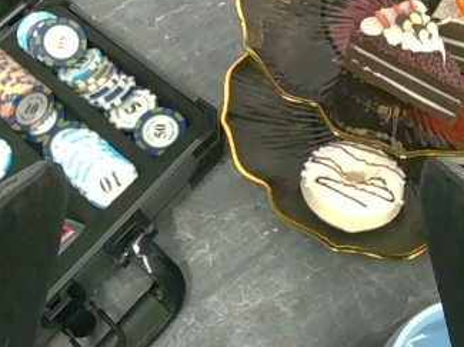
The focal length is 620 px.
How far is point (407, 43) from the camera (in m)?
0.33
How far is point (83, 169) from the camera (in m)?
0.45
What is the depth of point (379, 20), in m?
0.34
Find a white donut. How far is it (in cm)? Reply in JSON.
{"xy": [353, 180], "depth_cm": 41.4}
